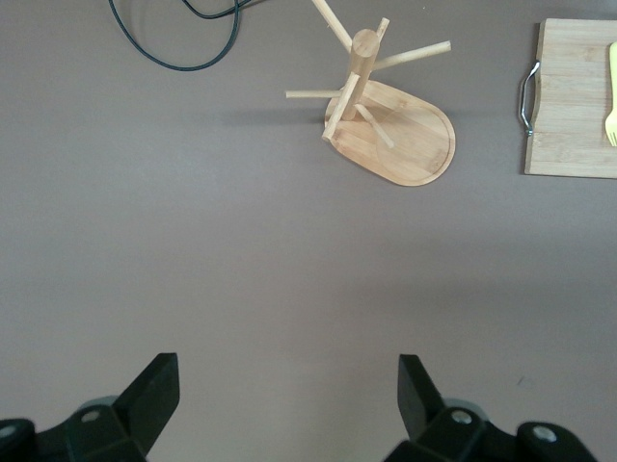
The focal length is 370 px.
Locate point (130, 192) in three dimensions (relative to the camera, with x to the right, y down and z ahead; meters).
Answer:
(-0.312, -0.073, 0.641)

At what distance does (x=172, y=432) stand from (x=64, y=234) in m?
0.409

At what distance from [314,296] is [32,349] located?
0.526 m

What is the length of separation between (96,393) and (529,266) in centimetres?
80.3

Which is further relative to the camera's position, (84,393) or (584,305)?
(84,393)

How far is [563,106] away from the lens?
587 mm

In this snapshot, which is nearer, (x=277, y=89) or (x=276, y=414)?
(x=277, y=89)

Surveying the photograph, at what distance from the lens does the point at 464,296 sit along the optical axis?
0.640 meters

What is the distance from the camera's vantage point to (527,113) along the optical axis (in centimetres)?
60.2

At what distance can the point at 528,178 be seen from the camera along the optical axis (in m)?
0.615

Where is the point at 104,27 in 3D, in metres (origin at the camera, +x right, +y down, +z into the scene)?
(-0.344, -0.346, 0.615)

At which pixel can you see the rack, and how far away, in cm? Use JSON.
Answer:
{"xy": [405, 135], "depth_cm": 60.6}

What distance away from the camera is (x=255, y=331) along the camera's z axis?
0.659m

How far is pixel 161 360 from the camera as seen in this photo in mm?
142

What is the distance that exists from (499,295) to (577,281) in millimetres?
133

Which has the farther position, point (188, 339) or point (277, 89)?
point (188, 339)

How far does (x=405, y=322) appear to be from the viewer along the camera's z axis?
64.9cm

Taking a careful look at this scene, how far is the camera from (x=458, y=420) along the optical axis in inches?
4.03
